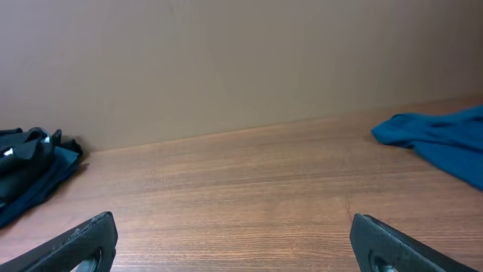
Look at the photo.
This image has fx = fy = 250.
How far is the clothes near (445, 143) laterally from where the fingertips are?
[A] 328mm to the left
[B] 328mm to the right
Answer: B
What's the approach distance from the fingertips to the clothes near (445, 143)?
[A] 137mm
[B] 278mm
[C] 68mm
Answer: B
